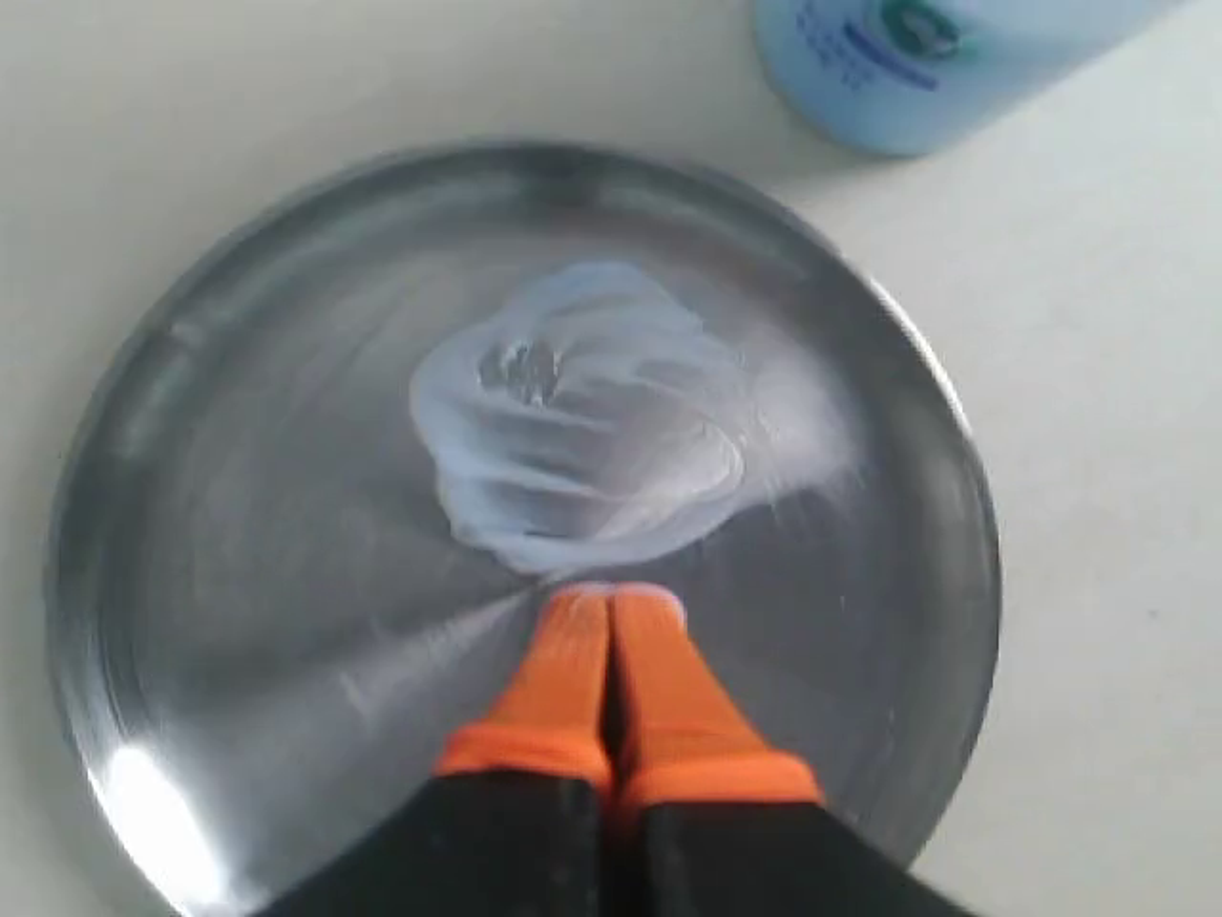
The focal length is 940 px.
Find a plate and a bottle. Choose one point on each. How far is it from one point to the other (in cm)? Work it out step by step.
Plate: pixel (478, 377), depth ≈ 27.3 cm
Bottle: pixel (898, 77), depth ≈ 22.4 cm
Gap across the image ≈ 12.6 cm
Depth gap = 27.3 - 22.4 = 4.9 cm
Distance = sqrt(gap across the image^2 + depth gap^2) = sqrt(12.6^2 + 4.9^2) = 13.5 cm
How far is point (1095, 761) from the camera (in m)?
0.28
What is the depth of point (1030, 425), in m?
0.28
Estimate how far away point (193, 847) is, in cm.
26.5
